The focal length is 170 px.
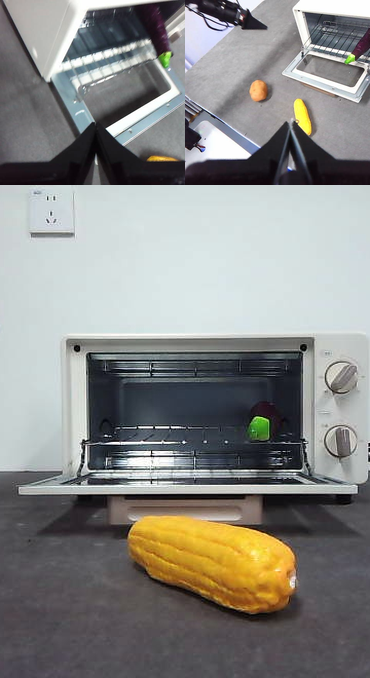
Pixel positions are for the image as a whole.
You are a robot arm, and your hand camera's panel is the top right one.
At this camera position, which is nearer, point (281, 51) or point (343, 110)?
point (343, 110)

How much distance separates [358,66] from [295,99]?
0.237 m

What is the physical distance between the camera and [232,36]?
39.33 inches

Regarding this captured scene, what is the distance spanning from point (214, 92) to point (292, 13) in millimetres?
573

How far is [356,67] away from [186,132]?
0.596 meters

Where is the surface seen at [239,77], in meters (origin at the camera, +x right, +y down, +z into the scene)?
(-0.165, -0.065, 0.773)

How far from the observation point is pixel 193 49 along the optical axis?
4.989ft

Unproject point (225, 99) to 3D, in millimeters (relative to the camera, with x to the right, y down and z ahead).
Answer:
(-210, 29, 723)

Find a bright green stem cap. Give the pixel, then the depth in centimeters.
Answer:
[350,59], 50.1 centimeters

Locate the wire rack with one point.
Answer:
(334, 37)

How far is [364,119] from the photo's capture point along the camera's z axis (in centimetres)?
48.0

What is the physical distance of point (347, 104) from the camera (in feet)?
1.726

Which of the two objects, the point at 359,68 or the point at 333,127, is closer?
the point at 333,127

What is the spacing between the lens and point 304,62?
0.693m

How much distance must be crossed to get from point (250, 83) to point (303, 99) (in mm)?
251

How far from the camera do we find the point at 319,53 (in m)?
0.636

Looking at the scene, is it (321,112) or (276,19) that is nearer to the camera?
(321,112)

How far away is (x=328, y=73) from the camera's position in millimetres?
623

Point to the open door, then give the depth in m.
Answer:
(328,74), 0.618 m

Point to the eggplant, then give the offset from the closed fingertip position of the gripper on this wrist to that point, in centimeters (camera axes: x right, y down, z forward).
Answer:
[366, 41], offset (24.9, -17.5, 35.8)

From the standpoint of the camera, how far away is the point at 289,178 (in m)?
0.086
